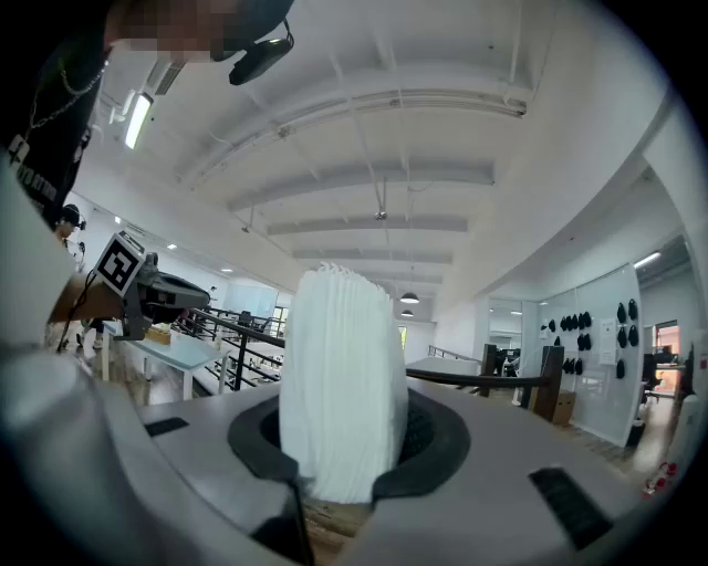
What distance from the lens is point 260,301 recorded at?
597.0cm

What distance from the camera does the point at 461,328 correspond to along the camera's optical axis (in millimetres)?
3703

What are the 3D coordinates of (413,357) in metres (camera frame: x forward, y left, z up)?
(6.848, -2.572, -3.156)

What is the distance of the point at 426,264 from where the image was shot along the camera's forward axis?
4969mm

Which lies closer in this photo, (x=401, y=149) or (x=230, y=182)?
(x=401, y=149)

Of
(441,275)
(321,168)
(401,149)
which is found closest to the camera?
(401,149)

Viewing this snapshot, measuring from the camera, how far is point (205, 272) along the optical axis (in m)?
5.560

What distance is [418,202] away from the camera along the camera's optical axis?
9.417ft

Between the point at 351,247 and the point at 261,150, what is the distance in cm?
346.9

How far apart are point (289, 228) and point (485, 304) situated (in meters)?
5.202

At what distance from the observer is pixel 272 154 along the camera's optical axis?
82.53 inches

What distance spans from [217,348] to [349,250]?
4499mm

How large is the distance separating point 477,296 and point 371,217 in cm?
281.3

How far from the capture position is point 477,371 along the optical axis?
2048mm

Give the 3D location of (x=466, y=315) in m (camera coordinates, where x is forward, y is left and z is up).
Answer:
(3.530, -2.651, -0.699)

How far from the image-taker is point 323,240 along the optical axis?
488.1 centimetres

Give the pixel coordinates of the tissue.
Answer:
(341, 376)

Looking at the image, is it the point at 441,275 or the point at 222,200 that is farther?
the point at 441,275
